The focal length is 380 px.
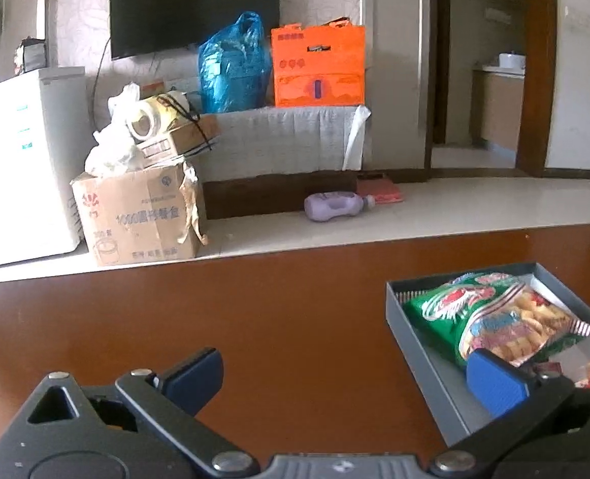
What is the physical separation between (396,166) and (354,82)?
30.16 inches

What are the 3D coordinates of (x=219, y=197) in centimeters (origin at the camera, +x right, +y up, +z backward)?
(-36.3, 20.4, -178.8)

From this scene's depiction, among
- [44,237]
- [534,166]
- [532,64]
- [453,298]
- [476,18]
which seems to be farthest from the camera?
[476,18]

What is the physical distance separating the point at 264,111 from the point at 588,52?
2.46m

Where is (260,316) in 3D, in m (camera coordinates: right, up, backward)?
(-0.036, -0.078, -0.381)

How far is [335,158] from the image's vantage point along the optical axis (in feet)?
5.77

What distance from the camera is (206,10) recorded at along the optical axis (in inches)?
66.02

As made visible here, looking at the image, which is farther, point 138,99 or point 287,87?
point 287,87

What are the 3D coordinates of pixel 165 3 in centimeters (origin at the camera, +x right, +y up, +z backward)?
(-71.8, 123.8, -162.4)

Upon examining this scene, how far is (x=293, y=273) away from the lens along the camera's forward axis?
1.474 feet

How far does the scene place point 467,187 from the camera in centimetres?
213.2

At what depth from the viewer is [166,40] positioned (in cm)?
171.9

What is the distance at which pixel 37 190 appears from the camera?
4.614ft

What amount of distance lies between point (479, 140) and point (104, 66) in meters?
3.22

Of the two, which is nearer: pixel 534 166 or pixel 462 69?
pixel 534 166

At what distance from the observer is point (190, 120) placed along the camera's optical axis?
1.39 m

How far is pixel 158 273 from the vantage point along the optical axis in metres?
0.47

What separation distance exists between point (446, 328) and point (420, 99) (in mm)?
2088

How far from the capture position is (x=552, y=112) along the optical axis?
7.069 feet

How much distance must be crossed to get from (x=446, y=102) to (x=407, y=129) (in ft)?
4.85

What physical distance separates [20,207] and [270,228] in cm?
122.1

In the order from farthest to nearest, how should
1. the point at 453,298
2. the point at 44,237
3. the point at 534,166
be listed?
1. the point at 534,166
2. the point at 44,237
3. the point at 453,298

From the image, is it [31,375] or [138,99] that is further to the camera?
[138,99]
